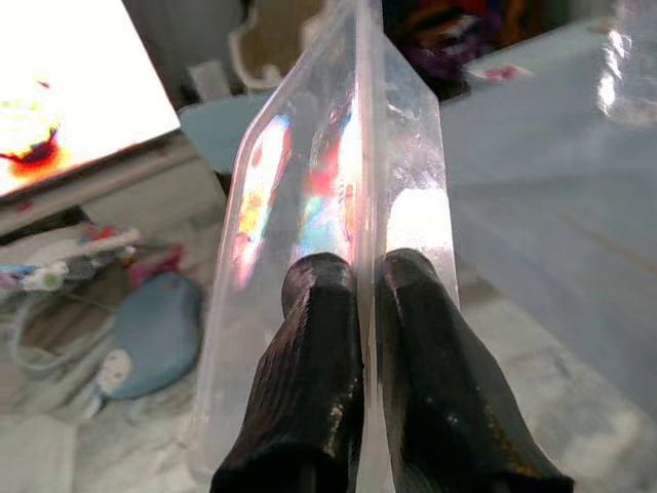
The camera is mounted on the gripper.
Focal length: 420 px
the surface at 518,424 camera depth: 2.4 inches
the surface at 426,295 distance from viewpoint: 2.9 inches
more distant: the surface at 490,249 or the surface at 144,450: The surface at 144,450
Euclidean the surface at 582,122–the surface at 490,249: 5.5 inches
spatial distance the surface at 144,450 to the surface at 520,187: 42.1 inches
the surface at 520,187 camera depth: 10.3 inches
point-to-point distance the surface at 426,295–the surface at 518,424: 0.9 inches
